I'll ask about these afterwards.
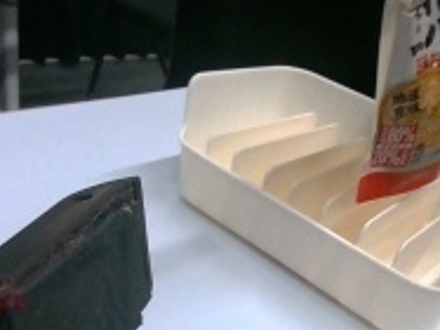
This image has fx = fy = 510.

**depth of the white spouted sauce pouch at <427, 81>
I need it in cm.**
Approximately 26.6 cm.

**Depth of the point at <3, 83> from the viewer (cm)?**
Approximately 179.1 cm.

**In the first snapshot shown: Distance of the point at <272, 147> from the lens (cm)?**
Approximately 37.0 cm.

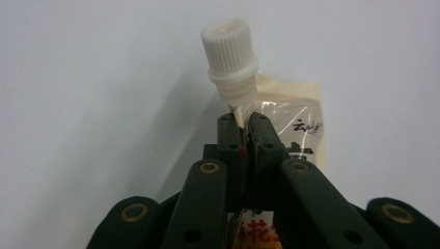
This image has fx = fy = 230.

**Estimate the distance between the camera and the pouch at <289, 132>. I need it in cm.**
Approximately 10.0 cm.

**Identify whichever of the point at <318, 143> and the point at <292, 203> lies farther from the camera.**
The point at <318, 143>.

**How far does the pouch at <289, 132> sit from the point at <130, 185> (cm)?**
Approximately 9.1 cm.

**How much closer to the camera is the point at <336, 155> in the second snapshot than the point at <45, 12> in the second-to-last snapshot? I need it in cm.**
214.4 cm.

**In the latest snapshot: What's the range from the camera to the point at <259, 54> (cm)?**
Approximately 14.6 cm.

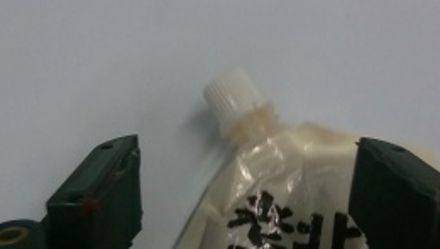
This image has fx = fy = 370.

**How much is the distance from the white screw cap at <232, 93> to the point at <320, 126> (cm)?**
Approximately 4.1 cm.

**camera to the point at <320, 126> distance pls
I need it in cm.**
Approximately 14.5 cm.

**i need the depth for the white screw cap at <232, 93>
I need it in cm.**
Approximately 12.7 cm.

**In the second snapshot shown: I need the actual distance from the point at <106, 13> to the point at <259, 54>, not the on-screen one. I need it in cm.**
Approximately 10.9 cm.

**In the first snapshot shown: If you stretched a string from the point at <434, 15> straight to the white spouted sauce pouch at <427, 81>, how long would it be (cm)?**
Approximately 3.5 cm.

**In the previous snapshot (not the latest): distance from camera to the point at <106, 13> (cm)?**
Approximately 15.4 cm.

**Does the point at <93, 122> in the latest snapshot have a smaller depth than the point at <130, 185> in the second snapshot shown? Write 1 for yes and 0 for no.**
0

